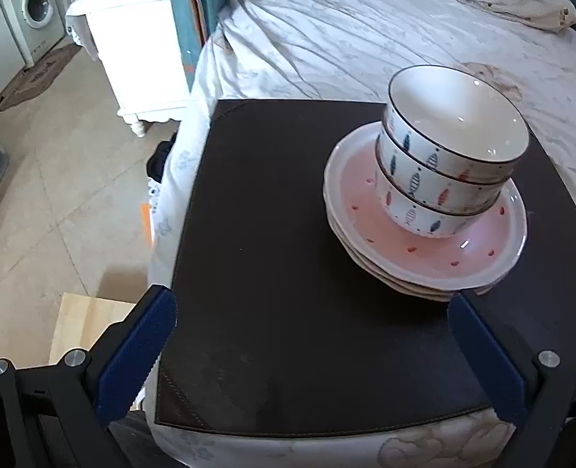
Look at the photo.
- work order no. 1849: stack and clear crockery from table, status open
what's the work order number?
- 1849
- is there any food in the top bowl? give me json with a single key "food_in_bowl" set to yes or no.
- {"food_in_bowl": "no"}
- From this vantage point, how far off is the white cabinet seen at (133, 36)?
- 692 mm
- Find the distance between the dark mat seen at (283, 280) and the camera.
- 266 mm
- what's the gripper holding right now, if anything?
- nothing, it's empty
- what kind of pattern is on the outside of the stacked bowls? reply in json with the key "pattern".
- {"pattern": "small repeated red and blue motifs"}
